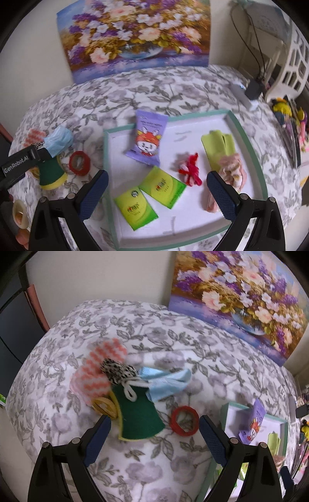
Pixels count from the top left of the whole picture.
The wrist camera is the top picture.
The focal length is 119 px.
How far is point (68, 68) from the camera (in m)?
0.39
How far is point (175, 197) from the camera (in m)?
0.16
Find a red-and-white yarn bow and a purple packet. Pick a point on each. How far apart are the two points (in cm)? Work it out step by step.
Red-and-white yarn bow: pixel (190, 170), depth ≈ 18.6 cm
Purple packet: pixel (148, 139), depth ≈ 20.8 cm
Gap across the image ≈ 8.8 cm
Depth gap = 20.8 - 18.6 = 2.2 cm
Straight-line distance = √(gap across the image² + depth gap²) = √(8.8² + 2.2²) = 9.1 cm
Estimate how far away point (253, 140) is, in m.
0.23
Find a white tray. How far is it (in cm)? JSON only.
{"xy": [199, 138], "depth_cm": 24.2}
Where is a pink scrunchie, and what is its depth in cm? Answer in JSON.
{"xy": [231, 168], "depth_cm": 15.6}
